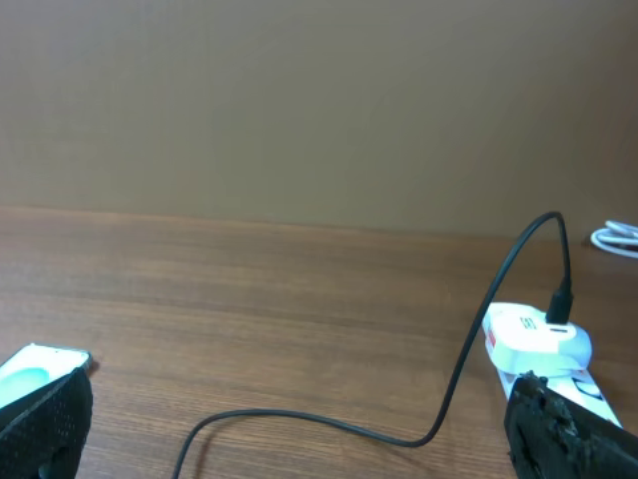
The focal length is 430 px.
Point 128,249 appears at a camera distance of 0.563 m.
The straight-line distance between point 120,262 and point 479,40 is 0.522 m.
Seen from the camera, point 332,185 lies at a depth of 0.627 m.
